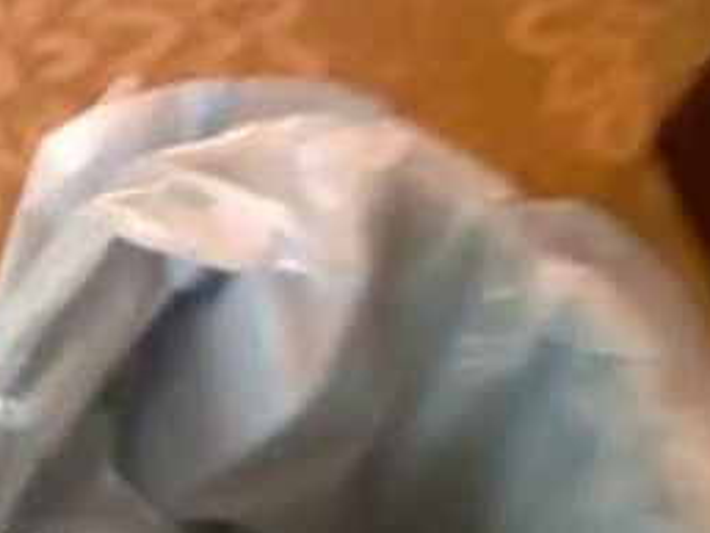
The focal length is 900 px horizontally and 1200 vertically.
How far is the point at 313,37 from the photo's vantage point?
663 mm

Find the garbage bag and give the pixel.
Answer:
(316,385)

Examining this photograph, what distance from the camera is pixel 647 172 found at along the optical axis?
69.8 cm

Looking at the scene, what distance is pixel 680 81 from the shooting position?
742 mm

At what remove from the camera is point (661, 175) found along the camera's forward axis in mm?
699

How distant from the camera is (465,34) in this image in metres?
0.702

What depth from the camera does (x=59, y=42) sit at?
605 mm

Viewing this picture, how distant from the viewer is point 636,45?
745mm
